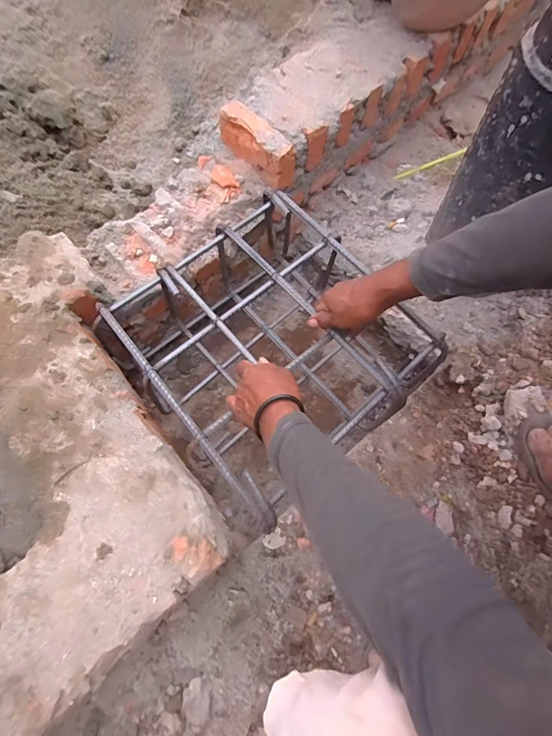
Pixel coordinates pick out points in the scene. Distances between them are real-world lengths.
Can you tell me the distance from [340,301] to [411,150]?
1.971 feet

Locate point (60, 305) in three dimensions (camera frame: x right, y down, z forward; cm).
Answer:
(-30.2, -8.6, 55.2)

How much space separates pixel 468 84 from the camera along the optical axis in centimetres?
94.4

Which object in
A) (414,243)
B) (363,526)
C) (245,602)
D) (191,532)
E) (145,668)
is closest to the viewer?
(363,526)

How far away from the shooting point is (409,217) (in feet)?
2.725

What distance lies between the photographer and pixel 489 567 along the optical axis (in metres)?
0.570

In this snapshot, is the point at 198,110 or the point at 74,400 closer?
the point at 74,400

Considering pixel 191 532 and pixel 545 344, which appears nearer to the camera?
pixel 191 532

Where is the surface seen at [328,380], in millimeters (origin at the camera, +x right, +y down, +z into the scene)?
(112, 29, 840)

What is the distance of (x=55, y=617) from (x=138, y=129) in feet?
3.314

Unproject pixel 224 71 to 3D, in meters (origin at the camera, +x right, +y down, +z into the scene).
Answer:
(-0.120, -0.682, 0.938)

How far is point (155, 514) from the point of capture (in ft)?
1.467

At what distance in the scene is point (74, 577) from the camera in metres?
0.422

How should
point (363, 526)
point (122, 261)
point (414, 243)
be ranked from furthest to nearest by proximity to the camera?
point (414, 243) > point (122, 261) > point (363, 526)

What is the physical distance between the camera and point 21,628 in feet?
1.307

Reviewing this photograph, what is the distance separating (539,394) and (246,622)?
0.576 meters

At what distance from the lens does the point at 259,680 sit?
0.504m

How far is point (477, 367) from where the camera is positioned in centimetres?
69.2

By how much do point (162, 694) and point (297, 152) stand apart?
830 millimetres

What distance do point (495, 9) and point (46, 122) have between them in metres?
0.956

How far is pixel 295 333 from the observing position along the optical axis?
882 millimetres

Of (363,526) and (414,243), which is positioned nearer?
(363,526)

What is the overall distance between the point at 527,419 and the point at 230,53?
986 millimetres
